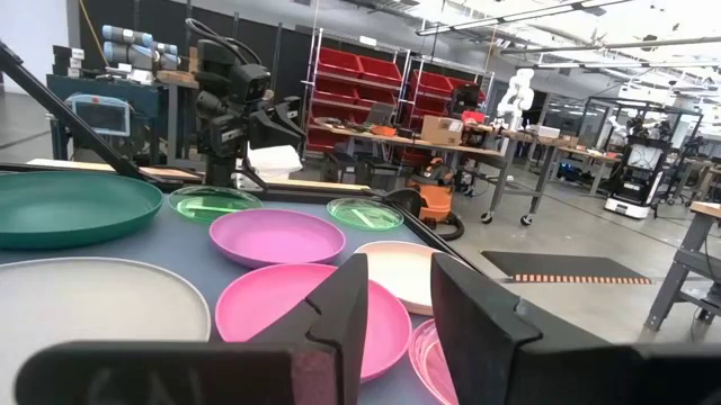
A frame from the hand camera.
* **depth reading for point <621, 330>:** 6.9ft
* **point <370, 105> range from camera:** 13.2ft
* **point <668, 190> depth value:** 17.9ft
* **farthest of point <304, 59> and point <439, 329>:** point <304, 59>
* **d(point <621, 330>, point <304, 59>):** 12.1ft
* **point <641, 276> z-depth:** 9.6ft
